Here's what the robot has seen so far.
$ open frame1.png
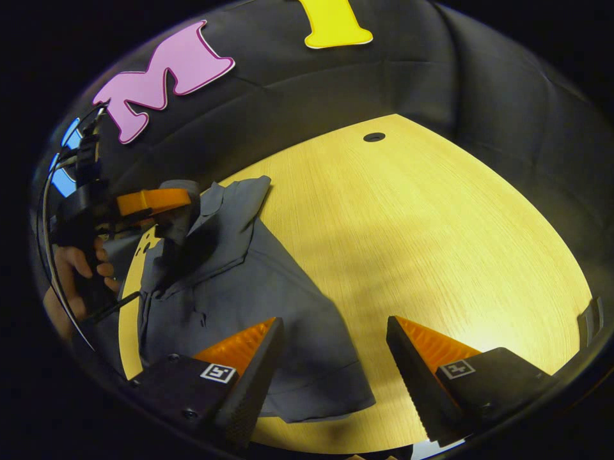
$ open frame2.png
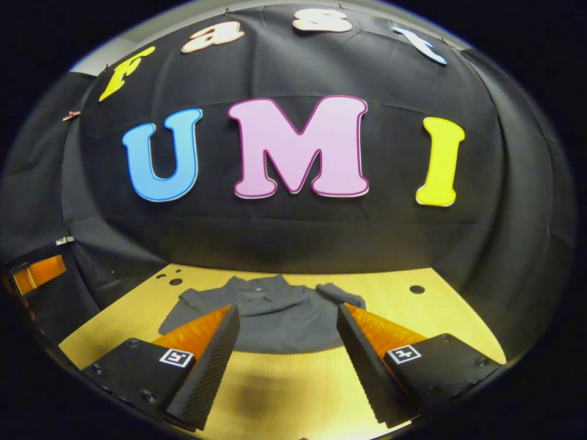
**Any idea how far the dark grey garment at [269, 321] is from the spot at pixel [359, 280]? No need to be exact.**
0.37 meters

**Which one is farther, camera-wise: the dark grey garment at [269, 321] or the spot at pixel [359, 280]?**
The spot at pixel [359, 280] is further away.

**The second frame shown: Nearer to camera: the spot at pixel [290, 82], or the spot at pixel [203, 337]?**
The spot at pixel [203, 337] sits closer.

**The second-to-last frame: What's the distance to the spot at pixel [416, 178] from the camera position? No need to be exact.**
It's about 0.30 meters away.

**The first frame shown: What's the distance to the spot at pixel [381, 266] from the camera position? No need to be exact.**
Estimated at 0.23 meters.

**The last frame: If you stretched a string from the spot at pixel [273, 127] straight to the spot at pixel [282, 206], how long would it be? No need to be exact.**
approx 0.26 meters

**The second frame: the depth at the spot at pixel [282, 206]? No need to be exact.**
About 0.56 meters.

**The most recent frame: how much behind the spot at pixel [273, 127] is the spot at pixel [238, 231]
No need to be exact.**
The gap is 0.14 meters.

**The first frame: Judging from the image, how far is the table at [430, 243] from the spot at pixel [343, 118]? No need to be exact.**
About 0.50 meters apart.

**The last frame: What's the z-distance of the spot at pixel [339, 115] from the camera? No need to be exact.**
Depth: 0.46 meters.

